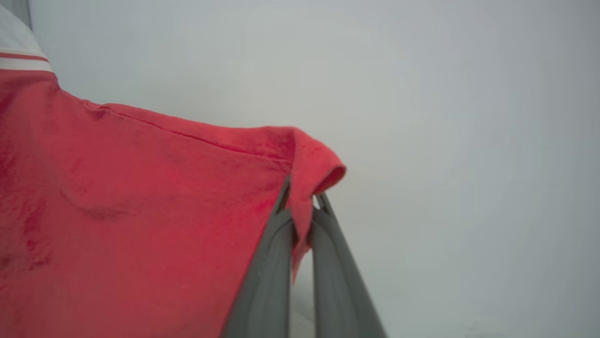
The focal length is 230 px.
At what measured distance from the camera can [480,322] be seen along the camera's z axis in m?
0.437

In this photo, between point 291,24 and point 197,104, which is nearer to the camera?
point 291,24

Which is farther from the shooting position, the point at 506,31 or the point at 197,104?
the point at 197,104

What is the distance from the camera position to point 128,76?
0.516 metres

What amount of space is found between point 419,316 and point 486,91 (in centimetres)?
45.9

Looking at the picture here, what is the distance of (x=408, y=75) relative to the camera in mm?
321

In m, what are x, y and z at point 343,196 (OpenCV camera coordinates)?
(0.084, 0.056, 0.433)

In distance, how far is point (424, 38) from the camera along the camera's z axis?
11.77 inches

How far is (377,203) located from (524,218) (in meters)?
0.219

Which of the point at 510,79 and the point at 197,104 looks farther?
the point at 197,104

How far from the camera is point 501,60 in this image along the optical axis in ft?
0.914

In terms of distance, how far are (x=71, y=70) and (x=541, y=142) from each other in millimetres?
1000

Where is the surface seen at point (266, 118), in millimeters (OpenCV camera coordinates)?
(-61, -91, 429)

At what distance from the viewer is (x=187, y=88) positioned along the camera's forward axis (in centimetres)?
46.8

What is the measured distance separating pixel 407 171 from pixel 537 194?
182mm

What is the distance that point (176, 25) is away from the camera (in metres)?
0.422

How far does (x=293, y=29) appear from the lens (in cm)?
35.3

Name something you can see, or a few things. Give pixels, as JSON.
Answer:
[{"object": "garment", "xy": [141, 202]}]
